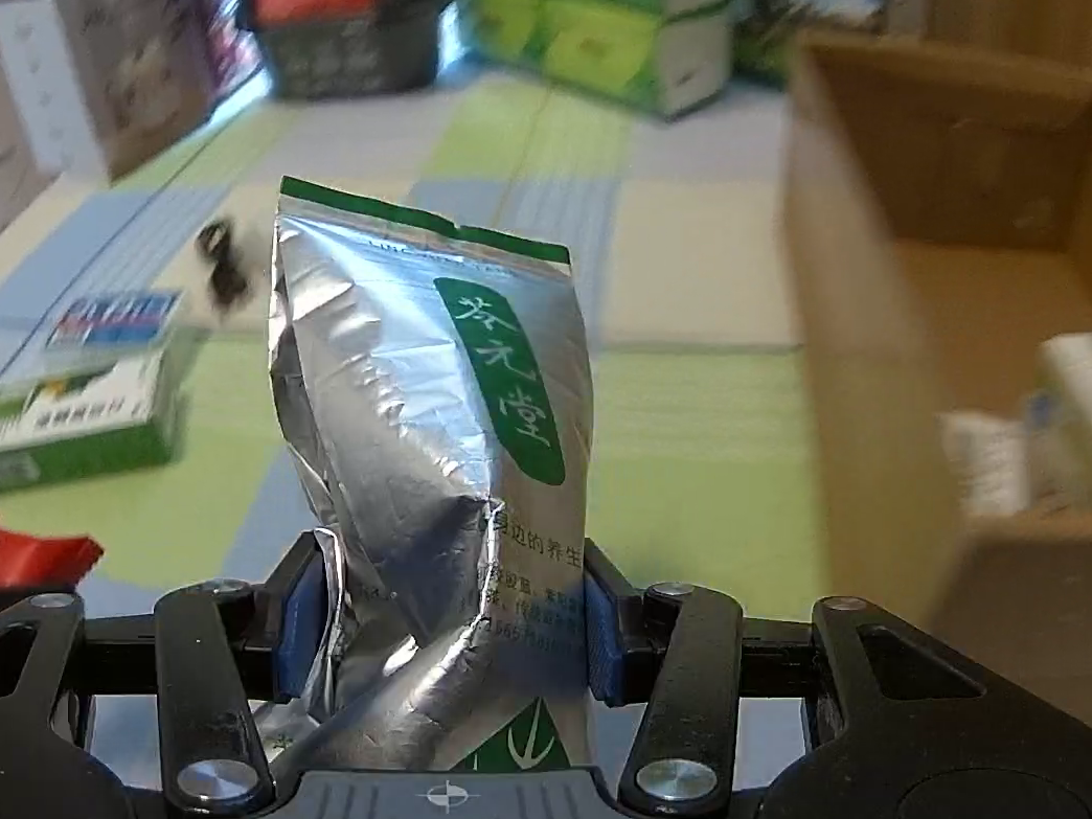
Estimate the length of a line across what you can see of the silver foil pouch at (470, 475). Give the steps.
Actual size ≈ 4.6 cm
Opposite edges: (300, 475), (586, 475)
Apparent size = 586 − 300 = 286 px
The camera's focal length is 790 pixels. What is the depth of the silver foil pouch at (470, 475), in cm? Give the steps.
Depth = focal length × actual size ÷ apparent size = 790 × 4.6 ÷ 286 = 12.7 cm
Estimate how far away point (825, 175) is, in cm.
29.3
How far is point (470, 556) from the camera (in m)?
0.109
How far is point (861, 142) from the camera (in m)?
0.396
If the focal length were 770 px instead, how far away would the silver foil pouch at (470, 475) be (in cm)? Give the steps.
Depth = focal length × actual size ÷ apparent size = 770 × 4.6 ÷ 286 = 12.4 cm
